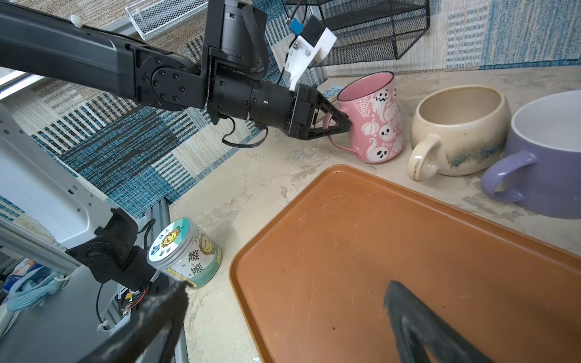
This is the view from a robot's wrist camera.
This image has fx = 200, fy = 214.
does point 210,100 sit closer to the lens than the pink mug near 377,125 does Yes.
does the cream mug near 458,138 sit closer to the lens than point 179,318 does No.
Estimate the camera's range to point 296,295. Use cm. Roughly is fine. Approx. 26 centimeters.
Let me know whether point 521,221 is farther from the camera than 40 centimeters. No.
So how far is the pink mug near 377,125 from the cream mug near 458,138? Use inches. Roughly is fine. Approx. 4 inches.
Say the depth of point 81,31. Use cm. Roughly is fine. Approx. 21 centimeters.
